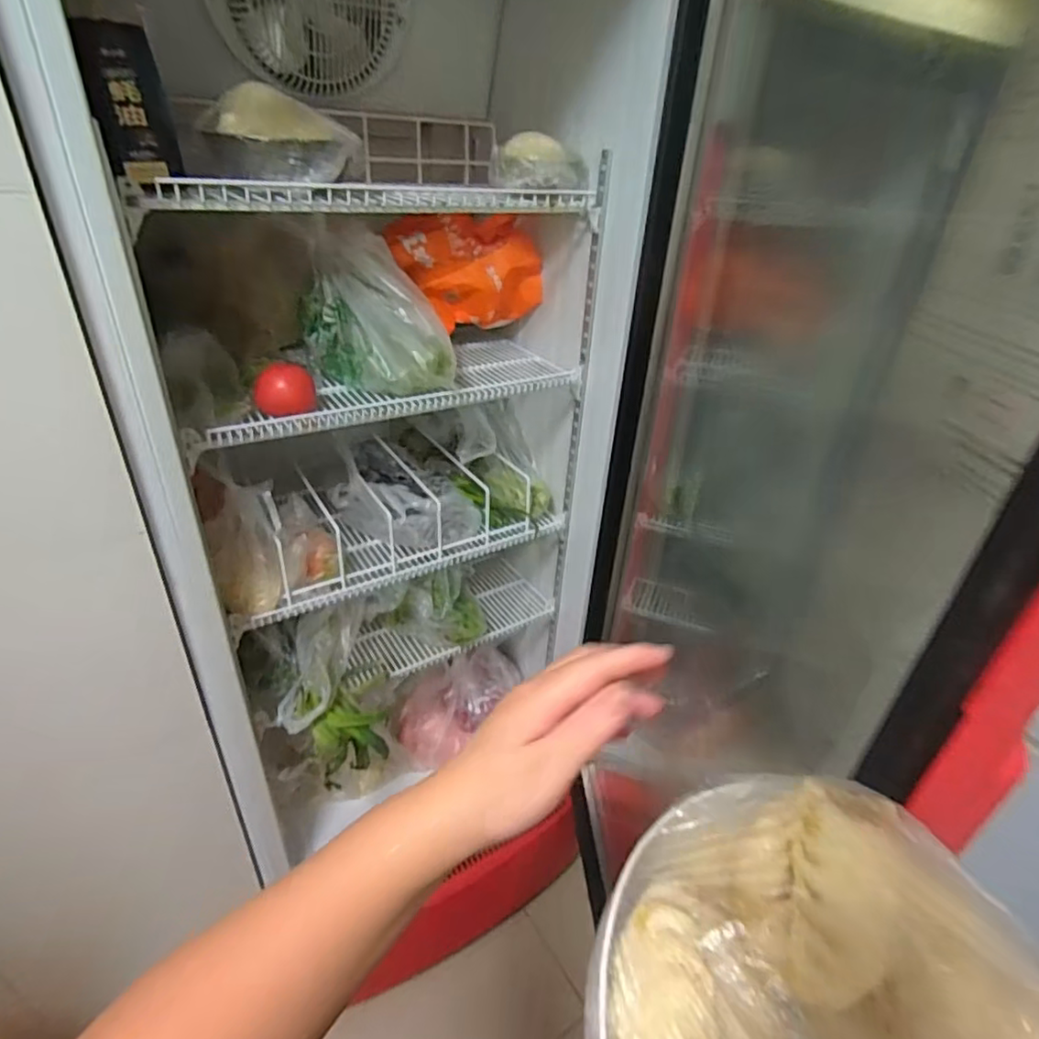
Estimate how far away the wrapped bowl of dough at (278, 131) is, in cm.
61.3
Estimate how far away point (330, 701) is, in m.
0.869
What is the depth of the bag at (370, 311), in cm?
80.9
